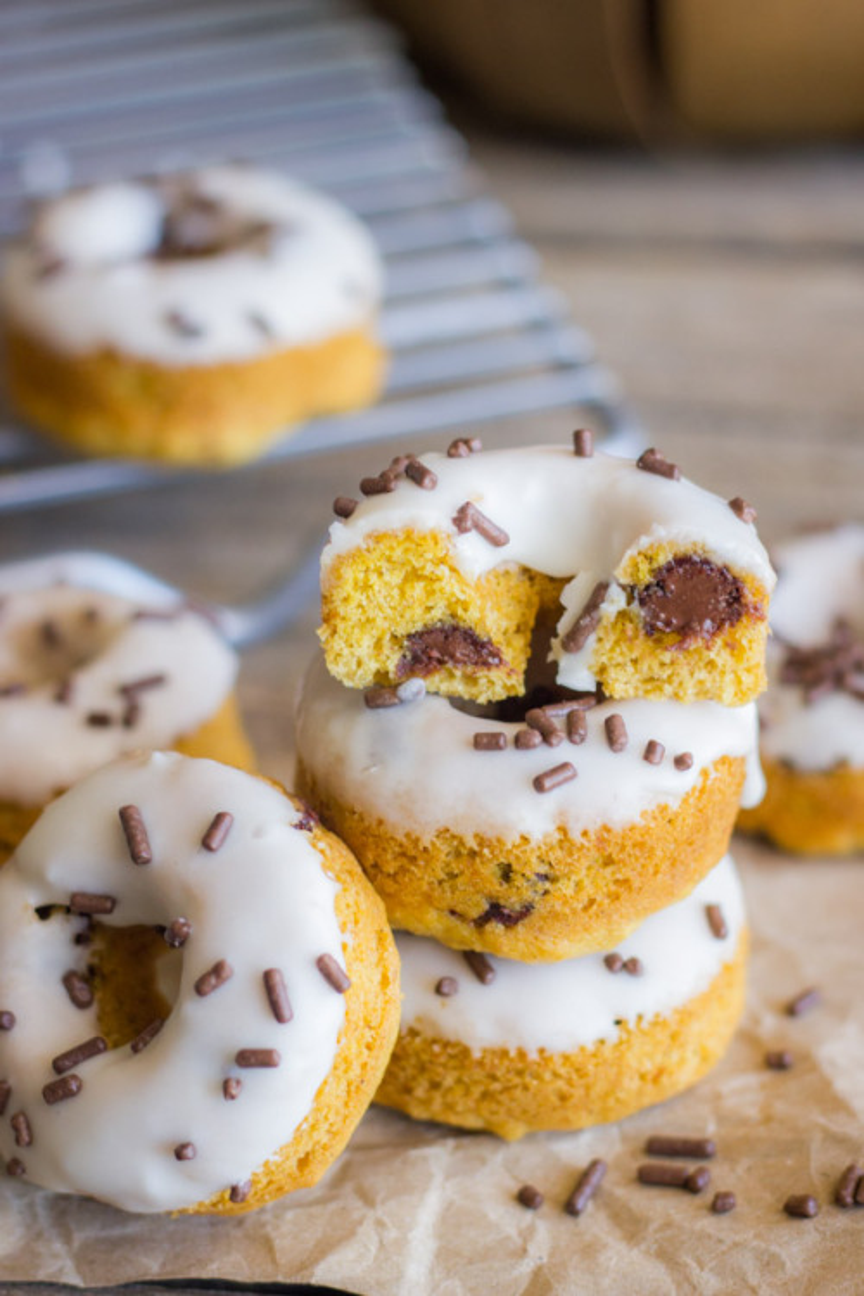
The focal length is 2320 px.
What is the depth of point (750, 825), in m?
0.497
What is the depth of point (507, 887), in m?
0.382
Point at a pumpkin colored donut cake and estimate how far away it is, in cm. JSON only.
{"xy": [546, 557], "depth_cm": 38.5}
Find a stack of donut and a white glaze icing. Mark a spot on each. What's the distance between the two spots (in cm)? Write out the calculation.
Stack of donut: pixel (541, 769), depth ≈ 37.8 cm
White glaze icing: pixel (498, 785), depth ≈ 37.9 cm
Gap across the image ≈ 0.7 cm
Depth gap = 37.9 - 37.8 = 0.1 cm
Total distance = √(gap across the image² + depth gap²) = √(0.7² + 0.1²) = 0.7 cm
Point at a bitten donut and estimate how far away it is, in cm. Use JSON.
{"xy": [526, 809], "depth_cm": 37.7}
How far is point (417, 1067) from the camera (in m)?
0.414
